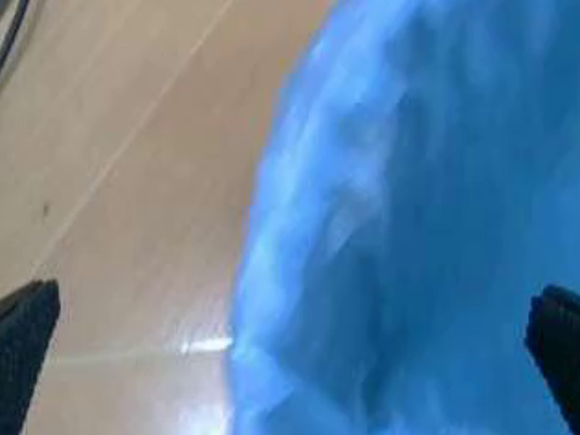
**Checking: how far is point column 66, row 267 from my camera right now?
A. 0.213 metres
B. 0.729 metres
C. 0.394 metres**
C. 0.394 metres

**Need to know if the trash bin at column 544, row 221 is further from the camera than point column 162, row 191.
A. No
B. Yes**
A. No

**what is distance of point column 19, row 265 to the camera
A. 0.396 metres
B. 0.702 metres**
A. 0.396 metres

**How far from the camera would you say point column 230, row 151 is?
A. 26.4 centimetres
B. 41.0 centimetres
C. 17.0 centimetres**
B. 41.0 centimetres

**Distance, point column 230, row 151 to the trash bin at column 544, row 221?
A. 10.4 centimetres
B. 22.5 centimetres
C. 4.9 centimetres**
B. 22.5 centimetres

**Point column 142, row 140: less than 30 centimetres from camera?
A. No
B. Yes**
A. No

